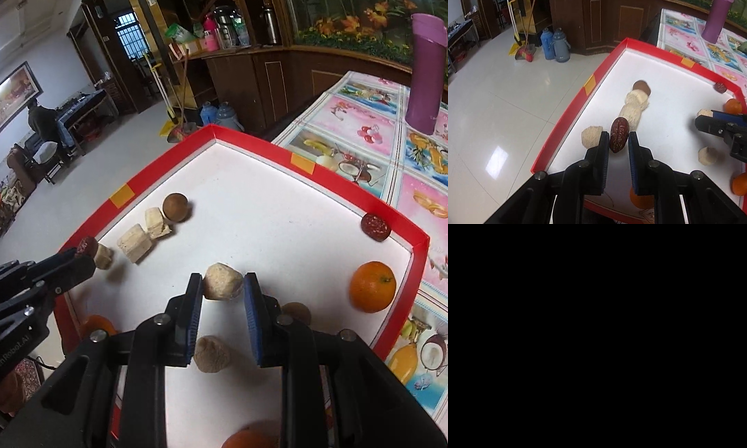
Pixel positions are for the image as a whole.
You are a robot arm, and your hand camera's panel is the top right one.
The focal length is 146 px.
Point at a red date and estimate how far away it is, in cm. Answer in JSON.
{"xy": [618, 137], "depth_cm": 12.0}
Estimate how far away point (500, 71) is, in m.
1.372
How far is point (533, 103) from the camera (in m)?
1.107
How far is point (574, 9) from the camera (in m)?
1.160
